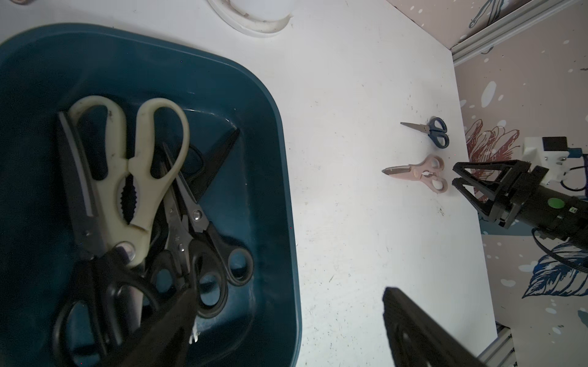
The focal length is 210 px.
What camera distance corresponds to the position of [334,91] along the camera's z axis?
1.056 ft

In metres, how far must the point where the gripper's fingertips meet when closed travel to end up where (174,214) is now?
0.118

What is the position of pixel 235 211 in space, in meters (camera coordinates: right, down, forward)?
(-0.057, 0.031, 0.210)

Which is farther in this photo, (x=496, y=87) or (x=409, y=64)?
(x=496, y=87)

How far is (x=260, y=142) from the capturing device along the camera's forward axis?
0.657 ft

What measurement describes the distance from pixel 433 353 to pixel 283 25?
0.312 metres

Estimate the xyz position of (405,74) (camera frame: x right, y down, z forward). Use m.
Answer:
(0.250, -0.215, 0.448)

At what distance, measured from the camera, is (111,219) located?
0.482ft

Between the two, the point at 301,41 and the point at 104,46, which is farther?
the point at 301,41

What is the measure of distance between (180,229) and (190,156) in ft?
0.215

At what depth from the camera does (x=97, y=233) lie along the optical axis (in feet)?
0.459

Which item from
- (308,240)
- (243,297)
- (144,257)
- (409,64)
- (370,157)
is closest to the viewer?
(144,257)

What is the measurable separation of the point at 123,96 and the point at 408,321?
0.767 feet

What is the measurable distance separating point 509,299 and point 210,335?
29.65 inches

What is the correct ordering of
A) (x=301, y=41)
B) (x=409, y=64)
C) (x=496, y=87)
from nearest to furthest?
(x=301, y=41), (x=409, y=64), (x=496, y=87)

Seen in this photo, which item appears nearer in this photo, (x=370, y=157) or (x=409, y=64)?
(x=370, y=157)

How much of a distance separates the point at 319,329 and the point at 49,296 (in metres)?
0.241

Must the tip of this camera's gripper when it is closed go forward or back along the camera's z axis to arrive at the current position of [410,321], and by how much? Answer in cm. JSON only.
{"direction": "back", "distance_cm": 2.0}

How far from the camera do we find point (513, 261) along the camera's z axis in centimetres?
53.3

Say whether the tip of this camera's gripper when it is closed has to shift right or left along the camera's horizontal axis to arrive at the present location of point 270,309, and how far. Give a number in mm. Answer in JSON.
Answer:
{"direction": "left", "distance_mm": 19}

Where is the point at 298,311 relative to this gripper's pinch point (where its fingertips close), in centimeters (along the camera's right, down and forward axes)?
(0.6, 4.6, 6.5)

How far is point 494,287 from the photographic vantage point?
56.1 cm

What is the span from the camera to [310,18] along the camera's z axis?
31.8cm

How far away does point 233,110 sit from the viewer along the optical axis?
0.676 ft

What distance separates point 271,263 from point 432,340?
14.0cm

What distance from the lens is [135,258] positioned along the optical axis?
5.83 inches

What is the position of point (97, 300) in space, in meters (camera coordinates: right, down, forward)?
(-0.126, 0.074, 0.134)
